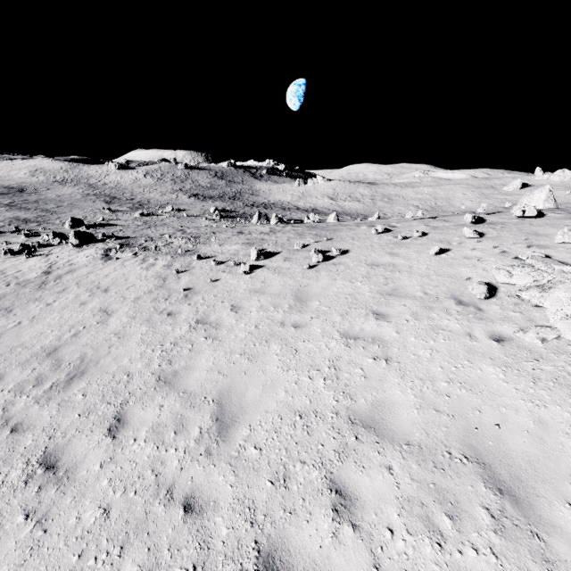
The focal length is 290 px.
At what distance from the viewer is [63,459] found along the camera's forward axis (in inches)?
187

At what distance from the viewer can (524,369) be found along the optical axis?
192 inches

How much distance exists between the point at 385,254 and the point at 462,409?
22.4 feet

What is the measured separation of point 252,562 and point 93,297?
10652 mm

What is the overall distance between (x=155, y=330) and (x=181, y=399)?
10.1ft

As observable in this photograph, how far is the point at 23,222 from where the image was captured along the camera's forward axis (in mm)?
35969

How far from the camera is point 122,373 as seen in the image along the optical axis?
6.59 metres

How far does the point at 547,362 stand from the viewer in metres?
4.90

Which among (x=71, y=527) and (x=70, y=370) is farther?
(x=70, y=370)

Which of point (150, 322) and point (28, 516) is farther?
point (150, 322)

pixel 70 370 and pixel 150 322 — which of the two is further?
pixel 150 322

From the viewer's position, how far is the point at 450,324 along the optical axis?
6.23m

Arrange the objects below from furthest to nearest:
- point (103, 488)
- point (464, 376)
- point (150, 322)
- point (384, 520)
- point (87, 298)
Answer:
point (87, 298)
point (150, 322)
point (464, 376)
point (103, 488)
point (384, 520)

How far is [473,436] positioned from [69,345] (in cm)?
952

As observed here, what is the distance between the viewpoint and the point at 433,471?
381 centimetres

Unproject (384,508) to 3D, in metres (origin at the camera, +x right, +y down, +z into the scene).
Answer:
(1.24, 2.78, 3.56)

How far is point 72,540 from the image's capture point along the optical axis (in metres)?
3.70

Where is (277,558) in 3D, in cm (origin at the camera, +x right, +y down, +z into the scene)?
(-10, 314, 328)

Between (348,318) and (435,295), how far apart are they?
2.37 metres

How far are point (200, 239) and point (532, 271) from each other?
56.7 feet

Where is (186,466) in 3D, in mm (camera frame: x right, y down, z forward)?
(-1534, 2786, 4402)

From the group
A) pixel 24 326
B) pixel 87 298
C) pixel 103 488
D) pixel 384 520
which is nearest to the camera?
pixel 384 520

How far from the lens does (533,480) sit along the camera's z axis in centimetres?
352
